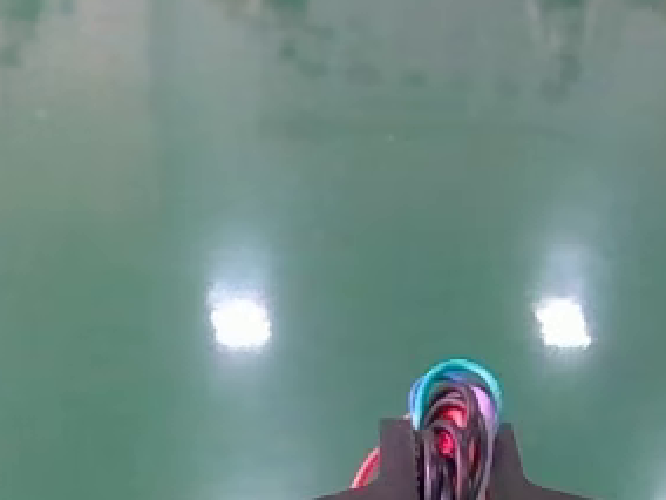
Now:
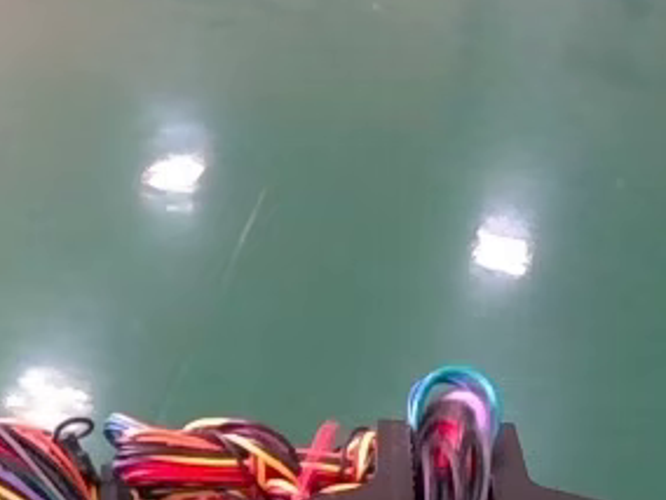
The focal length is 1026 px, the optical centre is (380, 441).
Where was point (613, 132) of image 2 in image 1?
[312, 189]
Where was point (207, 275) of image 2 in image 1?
out of view
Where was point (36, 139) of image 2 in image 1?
out of view
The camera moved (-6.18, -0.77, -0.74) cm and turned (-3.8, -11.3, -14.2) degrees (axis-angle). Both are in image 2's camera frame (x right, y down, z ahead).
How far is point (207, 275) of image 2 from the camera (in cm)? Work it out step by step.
Same point in image 1: out of view, so can't triangulate
Depth ≈ 185.9 cm
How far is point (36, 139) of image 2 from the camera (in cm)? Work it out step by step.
Same point in image 1: out of view, so can't triangulate
Depth ≈ 208.0 cm
